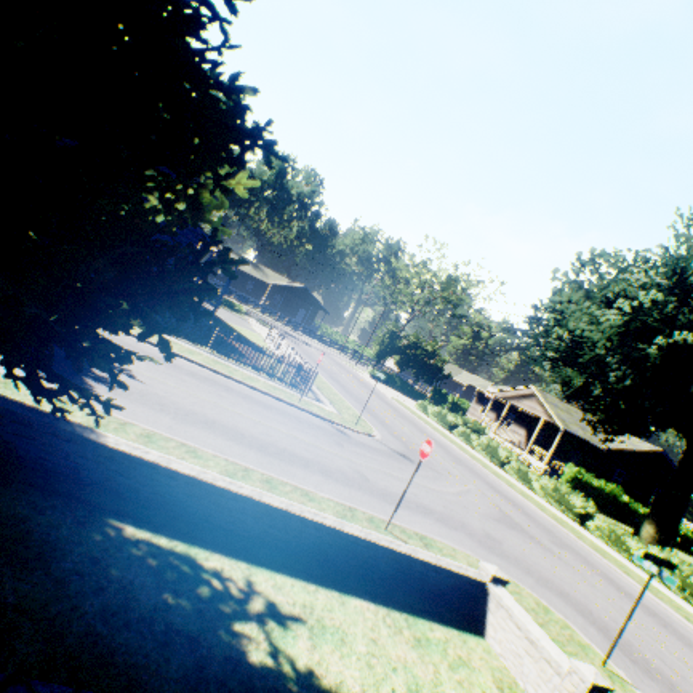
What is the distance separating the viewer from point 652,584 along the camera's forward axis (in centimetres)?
2131

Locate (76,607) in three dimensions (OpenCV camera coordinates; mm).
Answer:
(-2787, 2690, 5221)

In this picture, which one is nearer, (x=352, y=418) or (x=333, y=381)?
(x=352, y=418)

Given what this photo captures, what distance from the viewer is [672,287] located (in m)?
25.5

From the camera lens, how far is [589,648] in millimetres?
10978

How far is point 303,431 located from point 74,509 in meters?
10.9

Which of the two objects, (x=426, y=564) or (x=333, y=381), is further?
(x=333, y=381)

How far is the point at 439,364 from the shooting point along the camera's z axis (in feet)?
196

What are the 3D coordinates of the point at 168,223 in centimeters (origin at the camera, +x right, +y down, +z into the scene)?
(-228, -156, 648)

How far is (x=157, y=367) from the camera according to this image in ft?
52.4

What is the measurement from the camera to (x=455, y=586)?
9500 mm

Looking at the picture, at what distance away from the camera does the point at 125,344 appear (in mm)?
16748

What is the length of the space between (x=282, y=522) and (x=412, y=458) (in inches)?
582

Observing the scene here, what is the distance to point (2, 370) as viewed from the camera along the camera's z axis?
9.95m

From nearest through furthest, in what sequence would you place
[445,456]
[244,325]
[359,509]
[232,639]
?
[232,639] < [359,509] < [445,456] < [244,325]

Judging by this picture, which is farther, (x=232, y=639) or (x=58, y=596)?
(x=232, y=639)

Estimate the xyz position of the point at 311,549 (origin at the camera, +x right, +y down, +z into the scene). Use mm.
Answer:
(-602, 3395, 8526)

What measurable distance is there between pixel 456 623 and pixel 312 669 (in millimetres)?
4053

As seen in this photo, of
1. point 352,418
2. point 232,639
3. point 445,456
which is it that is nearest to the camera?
point 232,639

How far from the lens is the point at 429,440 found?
38.5ft

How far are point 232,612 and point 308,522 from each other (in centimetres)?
220

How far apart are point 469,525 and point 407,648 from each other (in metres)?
9.18

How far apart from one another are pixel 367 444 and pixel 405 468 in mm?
1817
